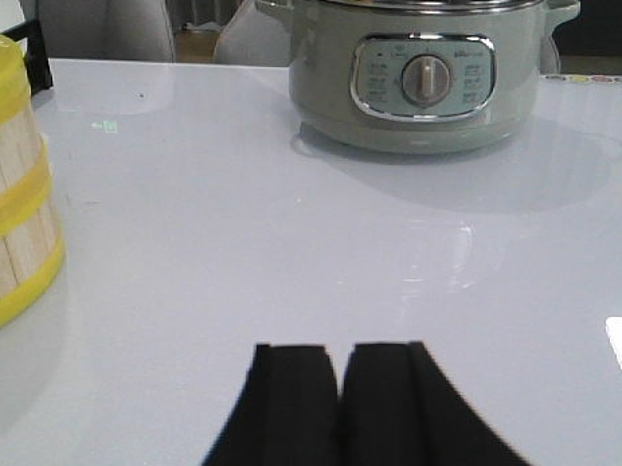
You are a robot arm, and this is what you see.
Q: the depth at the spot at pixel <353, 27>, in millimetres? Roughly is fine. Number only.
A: 544
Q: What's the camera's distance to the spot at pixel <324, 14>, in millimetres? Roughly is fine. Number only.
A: 560
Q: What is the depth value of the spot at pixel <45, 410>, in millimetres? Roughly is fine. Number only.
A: 347
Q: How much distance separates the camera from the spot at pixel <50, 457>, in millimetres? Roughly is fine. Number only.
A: 321
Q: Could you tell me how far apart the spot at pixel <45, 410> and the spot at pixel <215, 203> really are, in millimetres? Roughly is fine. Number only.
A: 232
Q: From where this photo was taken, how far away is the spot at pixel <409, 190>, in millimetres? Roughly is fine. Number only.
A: 558
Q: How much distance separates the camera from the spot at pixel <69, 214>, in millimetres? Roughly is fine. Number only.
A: 526
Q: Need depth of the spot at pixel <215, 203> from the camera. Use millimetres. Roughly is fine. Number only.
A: 540
